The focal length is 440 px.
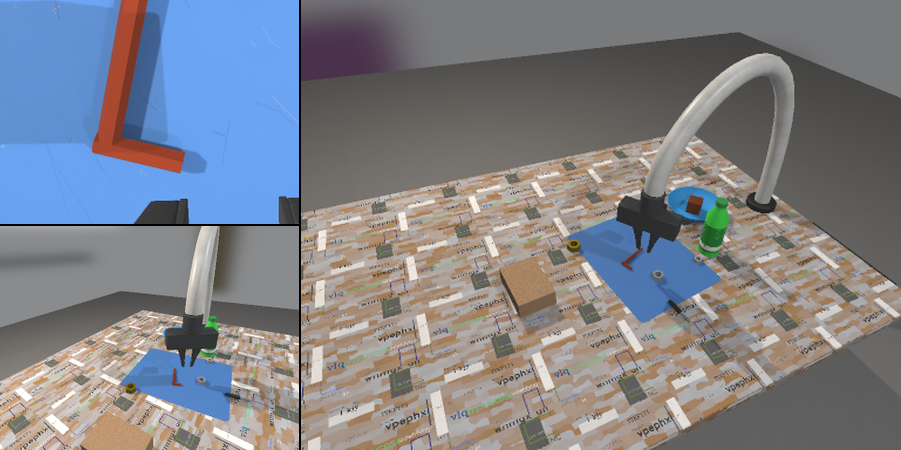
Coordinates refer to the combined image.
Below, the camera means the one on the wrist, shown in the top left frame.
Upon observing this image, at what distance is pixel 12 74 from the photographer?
167mm

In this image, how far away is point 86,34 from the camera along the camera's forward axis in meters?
0.157

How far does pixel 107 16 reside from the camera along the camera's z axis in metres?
0.153

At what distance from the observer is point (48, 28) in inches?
6.25

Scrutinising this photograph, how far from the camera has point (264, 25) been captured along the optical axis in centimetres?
14.4

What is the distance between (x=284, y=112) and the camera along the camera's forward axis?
152mm
